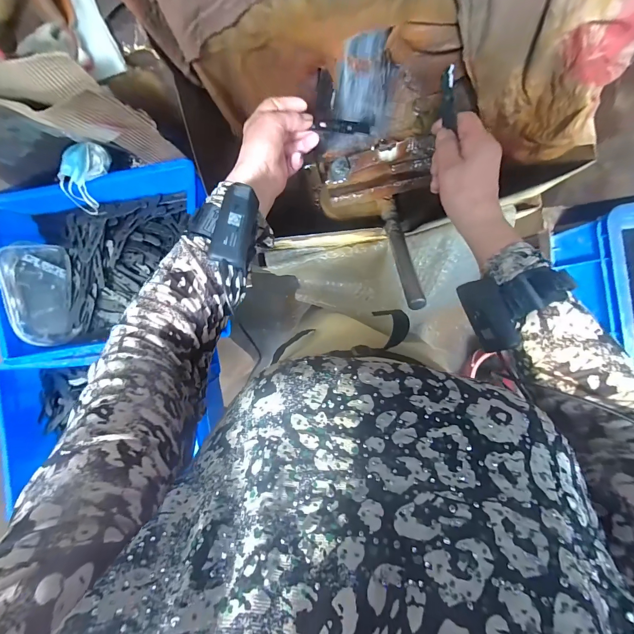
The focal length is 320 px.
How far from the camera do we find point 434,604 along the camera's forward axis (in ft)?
0.44

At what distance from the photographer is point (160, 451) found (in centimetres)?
20.2

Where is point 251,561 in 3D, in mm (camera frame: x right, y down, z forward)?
(-29, 110, 143)

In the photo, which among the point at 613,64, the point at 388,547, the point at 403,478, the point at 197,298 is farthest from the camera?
the point at 613,64

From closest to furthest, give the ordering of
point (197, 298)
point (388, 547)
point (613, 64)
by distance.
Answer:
1. point (388, 547)
2. point (197, 298)
3. point (613, 64)

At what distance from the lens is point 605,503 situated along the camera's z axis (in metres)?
0.20

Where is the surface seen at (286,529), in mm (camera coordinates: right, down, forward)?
(-15, 104, 154)

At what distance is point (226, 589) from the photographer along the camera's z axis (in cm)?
14.0

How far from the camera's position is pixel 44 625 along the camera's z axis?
12.3 centimetres

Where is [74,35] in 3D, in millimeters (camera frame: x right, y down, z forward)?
(-283, -329, 369)

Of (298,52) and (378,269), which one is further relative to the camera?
(378,269)

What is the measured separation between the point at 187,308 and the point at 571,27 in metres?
0.51

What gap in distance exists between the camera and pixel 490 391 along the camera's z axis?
21.7cm

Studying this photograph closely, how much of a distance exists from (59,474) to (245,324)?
1.15 meters

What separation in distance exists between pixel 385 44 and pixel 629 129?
1.33 m

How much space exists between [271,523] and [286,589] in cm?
2.6

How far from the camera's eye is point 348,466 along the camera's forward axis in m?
0.18

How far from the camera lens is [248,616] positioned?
128 millimetres

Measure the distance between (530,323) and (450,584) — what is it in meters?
0.24

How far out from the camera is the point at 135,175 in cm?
56.4

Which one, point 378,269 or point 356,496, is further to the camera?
point 378,269

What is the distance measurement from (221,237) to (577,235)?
1.872 ft

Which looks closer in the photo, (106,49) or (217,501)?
(217,501)
